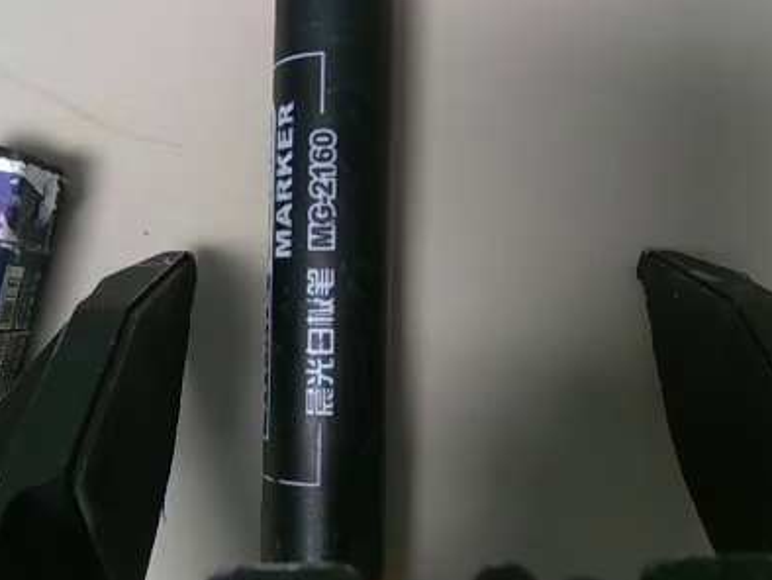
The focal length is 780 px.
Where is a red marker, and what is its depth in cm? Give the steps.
Pixel: (326, 257)
Edges: (272, 258), (389, 261)
Span in the image = √((389 − 272)² + (261 − 258)²) = 117 px
Actual span ≈ 1.8 cm
Distance = focal length × actual span / span in the image = 780 × 1.8 / 117 = 12.0 cm
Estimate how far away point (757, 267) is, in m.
0.120
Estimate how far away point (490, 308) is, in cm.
12.3
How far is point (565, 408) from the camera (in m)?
0.121
